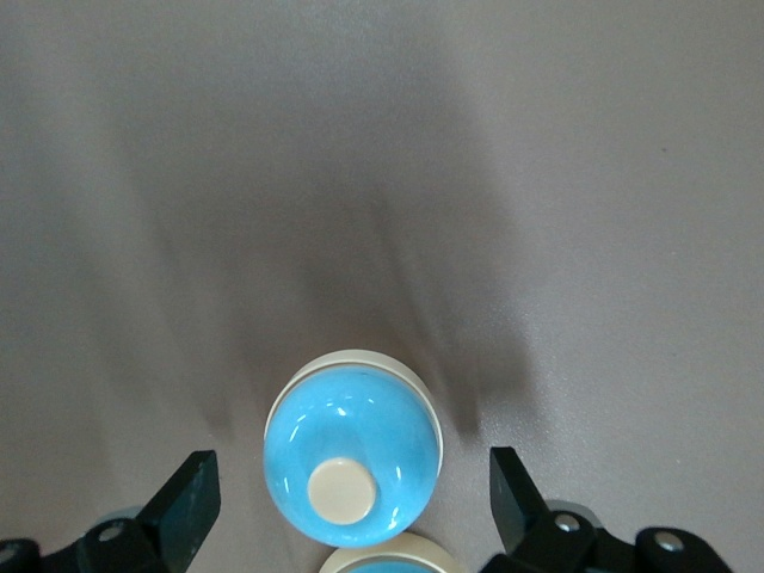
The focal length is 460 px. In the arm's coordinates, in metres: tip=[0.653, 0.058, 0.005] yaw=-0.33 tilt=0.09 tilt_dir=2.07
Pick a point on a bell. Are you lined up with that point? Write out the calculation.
Bell: at (352, 454)
Spot straight below the gripper: (354, 456)
Offset right in the picture ≈ 0.003 m
Offset up in the picture ≈ 0.013 m
Picture right, in the arm's axes = (cos(yaw), sin(yaw)) = (cos(-0.33), sin(-0.33)) = (0.946, -0.324)
Picture up, in the arm's axes = (-sin(yaw), cos(yaw)) = (0.324, 0.946)
Move = offset right × picture right + offset up × picture up = 0.003 × (0.946, -0.324) + 0.013 × (0.324, 0.946) = (0.007, 0.011) m
New position = tip + move = (0.653, 0.058) + (0.007, 0.011) = (0.660, 0.069) m
Distance to move = √(0.007² + 0.011²) = 0.013 m
Lined up (within 0.02 m)? 0.013 < 0.02, so yes
